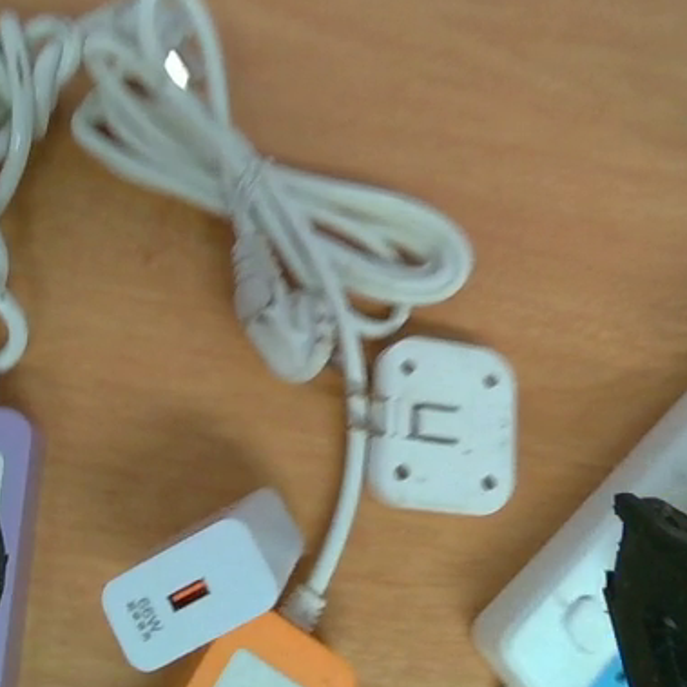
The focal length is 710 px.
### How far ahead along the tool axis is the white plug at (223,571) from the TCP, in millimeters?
75

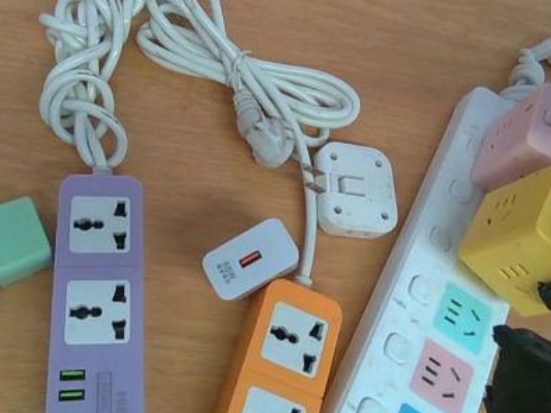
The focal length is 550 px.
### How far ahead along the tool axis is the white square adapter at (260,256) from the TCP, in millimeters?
177

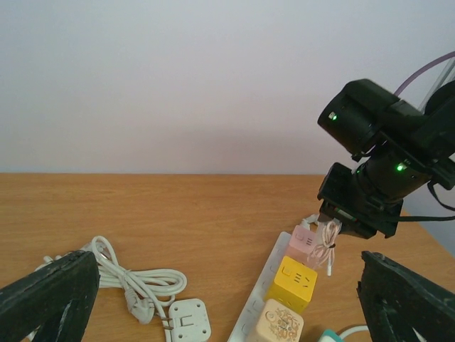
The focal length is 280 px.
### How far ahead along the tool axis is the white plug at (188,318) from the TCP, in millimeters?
204

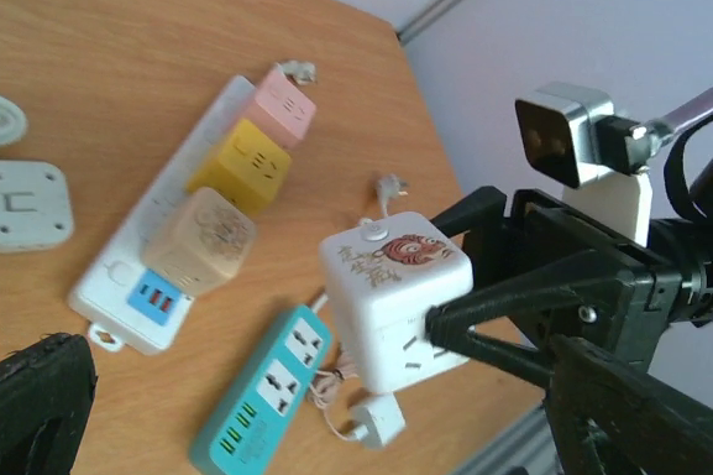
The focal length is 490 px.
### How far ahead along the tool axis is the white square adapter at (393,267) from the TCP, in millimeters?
100

